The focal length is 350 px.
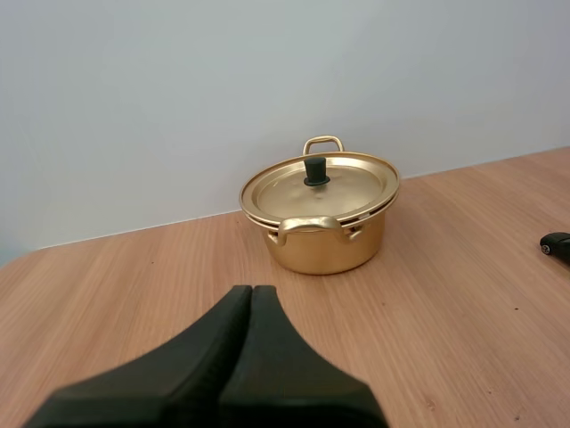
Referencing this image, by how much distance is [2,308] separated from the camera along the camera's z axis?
0.388 meters

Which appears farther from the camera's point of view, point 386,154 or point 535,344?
point 386,154

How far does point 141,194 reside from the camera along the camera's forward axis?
18.79 inches

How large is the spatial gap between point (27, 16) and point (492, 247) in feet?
1.782

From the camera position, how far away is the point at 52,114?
413 mm

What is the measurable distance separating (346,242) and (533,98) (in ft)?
1.274

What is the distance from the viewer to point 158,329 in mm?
323

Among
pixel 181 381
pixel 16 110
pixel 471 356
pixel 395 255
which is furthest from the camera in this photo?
pixel 16 110

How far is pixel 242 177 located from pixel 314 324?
0.251 metres

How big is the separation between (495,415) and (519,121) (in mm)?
436

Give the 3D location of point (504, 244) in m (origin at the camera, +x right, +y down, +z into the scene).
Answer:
(0.219, 0.032, 0.353)

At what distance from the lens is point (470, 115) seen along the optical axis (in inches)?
19.09

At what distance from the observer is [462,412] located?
0.218 metres

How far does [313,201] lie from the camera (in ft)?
1.114

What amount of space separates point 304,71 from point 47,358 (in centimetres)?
40.5

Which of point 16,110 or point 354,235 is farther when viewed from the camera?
point 16,110

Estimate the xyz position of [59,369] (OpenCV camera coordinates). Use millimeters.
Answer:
(-202, 136, 299)

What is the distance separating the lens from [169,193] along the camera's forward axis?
18.96 inches

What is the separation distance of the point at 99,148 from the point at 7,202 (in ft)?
0.496

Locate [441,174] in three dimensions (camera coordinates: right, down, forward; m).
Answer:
(0.224, -0.058, 0.516)

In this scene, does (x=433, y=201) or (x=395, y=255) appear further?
(x=433, y=201)

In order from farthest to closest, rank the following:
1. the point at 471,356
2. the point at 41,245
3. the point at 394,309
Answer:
1. the point at 41,245
2. the point at 394,309
3. the point at 471,356

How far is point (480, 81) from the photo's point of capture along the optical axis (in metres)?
0.463
